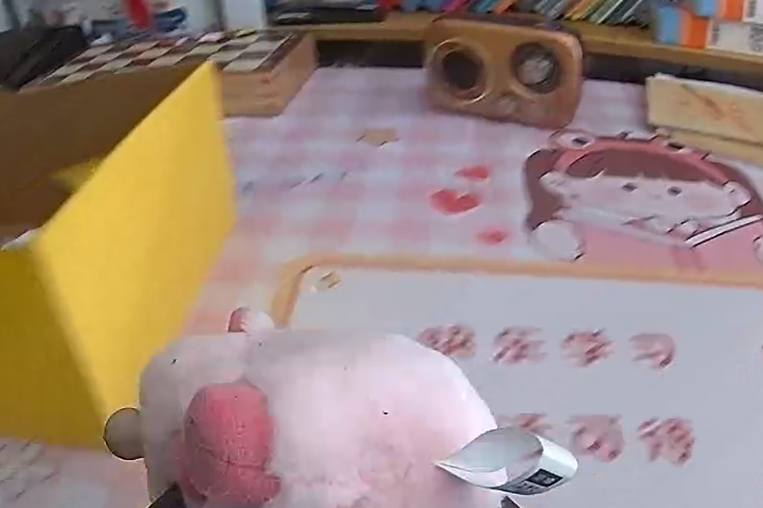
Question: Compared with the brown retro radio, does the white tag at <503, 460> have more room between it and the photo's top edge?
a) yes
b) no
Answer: a

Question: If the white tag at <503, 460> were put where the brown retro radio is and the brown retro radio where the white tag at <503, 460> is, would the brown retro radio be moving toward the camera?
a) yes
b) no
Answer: a

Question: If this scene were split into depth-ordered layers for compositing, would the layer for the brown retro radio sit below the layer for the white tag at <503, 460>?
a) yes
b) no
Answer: a

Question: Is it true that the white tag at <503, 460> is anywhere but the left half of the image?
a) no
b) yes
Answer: b

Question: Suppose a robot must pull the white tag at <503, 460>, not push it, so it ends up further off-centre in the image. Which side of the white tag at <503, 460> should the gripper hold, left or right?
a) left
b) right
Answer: b

